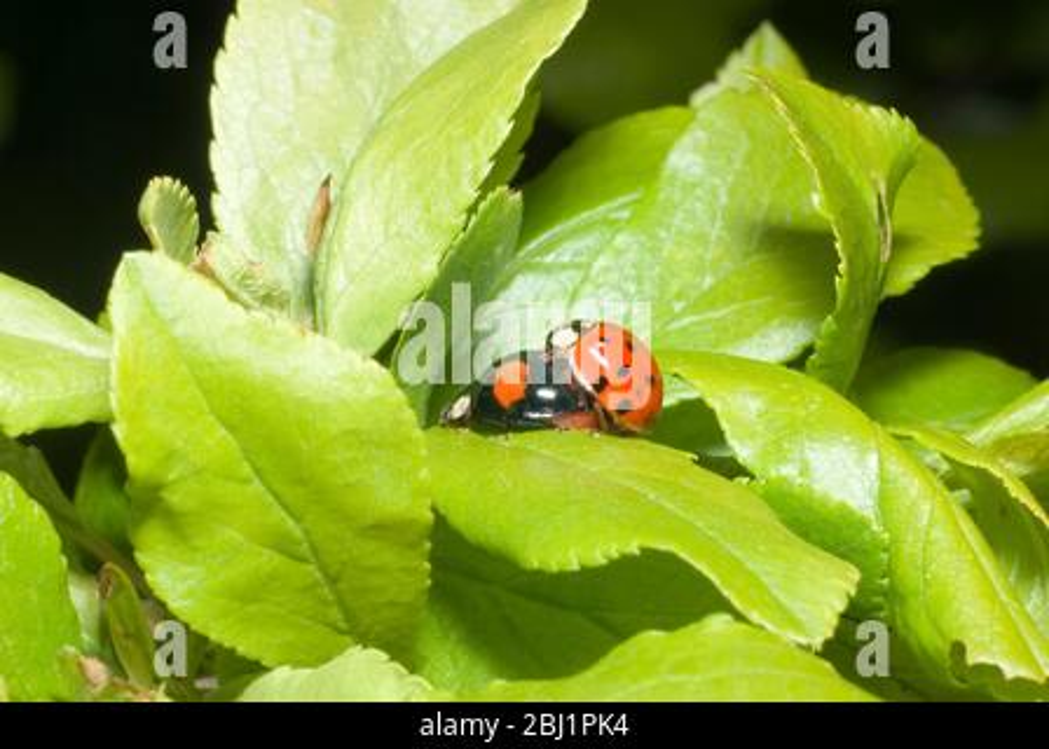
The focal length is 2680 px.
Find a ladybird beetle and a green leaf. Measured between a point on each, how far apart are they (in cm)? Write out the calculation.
Ladybird beetle: at (525, 396), depth ≈ 12.2 cm
Green leaf: at (633, 518), depth ≈ 10.3 cm
Offset across the image ≈ 0.6 cm
Depth offset = 12.2 − 10.3 = 1.9 cm
Distance = √(offset across the image² + depth offset²) = √(0.6² + 1.9²) = 2.0 cm
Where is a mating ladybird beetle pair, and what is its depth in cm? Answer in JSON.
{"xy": [567, 385], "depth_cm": 12.3}
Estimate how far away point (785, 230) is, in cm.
12.7
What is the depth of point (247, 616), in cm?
10.7
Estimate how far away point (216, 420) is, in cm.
10.4
